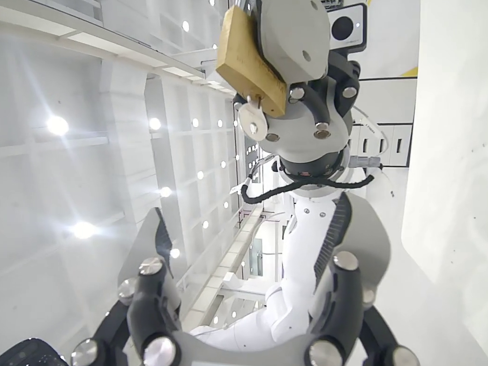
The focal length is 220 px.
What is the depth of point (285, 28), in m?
0.109
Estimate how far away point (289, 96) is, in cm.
14.6
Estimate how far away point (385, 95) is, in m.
1.693
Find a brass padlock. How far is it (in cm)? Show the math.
Pixel: (247, 60)
Opposite edges: (222, 24), (270, 114)
Size in pixels = sqrt((270 - 222)^2 + (114 - 24)^2) = 102 px
Physical size: about 5.1 cm
Distance = focal length * physical size / size in pixels = 220 * 5.1 / 102 = 11.0 cm
